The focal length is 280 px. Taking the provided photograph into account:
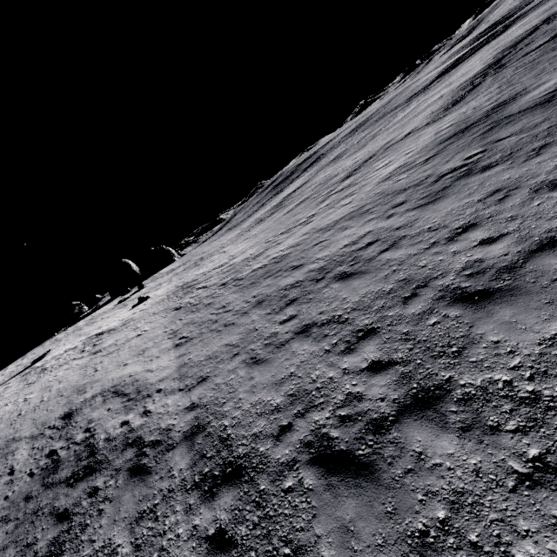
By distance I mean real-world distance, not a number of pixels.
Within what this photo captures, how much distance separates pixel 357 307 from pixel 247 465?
4.54m

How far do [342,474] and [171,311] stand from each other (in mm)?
17981

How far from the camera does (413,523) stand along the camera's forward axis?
345 cm

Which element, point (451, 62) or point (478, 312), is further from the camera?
point (451, 62)

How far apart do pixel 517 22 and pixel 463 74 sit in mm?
17033

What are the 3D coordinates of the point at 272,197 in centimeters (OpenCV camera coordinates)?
(-133, -1907, 6525)

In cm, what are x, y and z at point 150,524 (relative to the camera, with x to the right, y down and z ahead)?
(-264, 509, 577)

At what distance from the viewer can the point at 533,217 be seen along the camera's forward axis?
6.36 meters

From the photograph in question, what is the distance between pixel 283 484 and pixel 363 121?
69.1 meters

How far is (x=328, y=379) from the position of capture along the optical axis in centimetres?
616

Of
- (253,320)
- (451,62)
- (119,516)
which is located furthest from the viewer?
(451,62)

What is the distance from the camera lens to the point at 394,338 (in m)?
5.98

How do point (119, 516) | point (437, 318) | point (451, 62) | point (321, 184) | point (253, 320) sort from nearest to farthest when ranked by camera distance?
1. point (437, 318)
2. point (119, 516)
3. point (253, 320)
4. point (321, 184)
5. point (451, 62)

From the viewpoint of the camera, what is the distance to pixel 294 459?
5.09 meters

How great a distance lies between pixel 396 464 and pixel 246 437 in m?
3.34

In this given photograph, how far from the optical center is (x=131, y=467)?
763cm

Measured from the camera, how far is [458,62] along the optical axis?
3981 centimetres

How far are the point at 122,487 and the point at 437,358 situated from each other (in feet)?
27.0

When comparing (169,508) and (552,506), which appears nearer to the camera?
(552,506)

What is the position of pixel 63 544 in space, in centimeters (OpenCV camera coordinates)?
(-509, 631, 661)

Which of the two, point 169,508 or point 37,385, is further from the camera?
point 37,385

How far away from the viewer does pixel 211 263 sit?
32.6 meters

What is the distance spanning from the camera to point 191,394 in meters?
9.10
